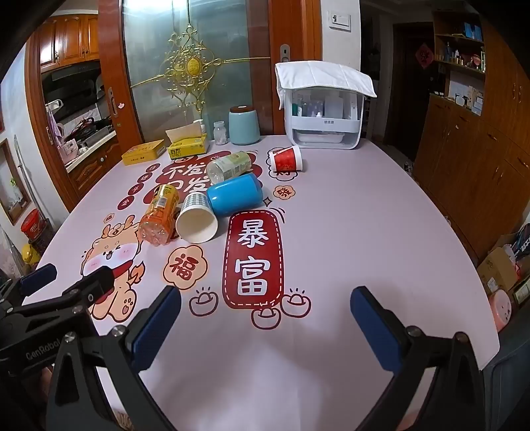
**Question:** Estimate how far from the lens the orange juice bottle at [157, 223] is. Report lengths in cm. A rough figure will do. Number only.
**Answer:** 32

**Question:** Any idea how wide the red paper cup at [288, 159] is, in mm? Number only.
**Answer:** 77

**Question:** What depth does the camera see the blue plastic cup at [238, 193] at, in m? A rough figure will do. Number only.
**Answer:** 0.38

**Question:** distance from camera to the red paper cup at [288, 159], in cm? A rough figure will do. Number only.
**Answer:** 48

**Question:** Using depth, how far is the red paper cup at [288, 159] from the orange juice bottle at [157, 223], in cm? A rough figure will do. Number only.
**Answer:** 34

